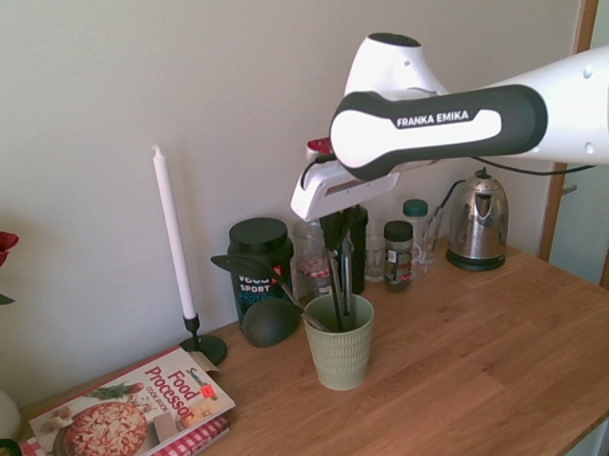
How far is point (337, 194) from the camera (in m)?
0.77
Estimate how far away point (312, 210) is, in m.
0.75
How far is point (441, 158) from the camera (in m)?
0.54
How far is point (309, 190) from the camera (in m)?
0.73
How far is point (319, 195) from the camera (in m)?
0.74
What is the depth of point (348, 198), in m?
0.80
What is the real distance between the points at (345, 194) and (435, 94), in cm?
20.6
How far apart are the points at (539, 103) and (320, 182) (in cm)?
32.9
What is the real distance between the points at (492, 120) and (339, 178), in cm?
29.5
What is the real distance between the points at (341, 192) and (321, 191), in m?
0.05
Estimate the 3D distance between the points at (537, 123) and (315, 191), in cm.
33.5
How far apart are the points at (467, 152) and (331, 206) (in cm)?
29.8
